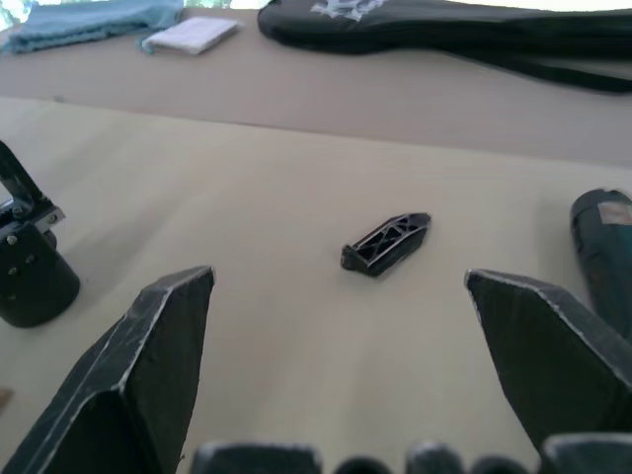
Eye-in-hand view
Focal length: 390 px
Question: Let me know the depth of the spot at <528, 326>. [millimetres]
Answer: 77 mm

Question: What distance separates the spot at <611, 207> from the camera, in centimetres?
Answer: 23.2 cm

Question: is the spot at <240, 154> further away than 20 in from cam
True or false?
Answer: false

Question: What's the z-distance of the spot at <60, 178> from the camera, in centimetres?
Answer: 36.3 cm

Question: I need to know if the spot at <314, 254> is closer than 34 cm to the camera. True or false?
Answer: true

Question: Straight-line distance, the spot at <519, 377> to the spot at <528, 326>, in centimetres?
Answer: 1.3 cm

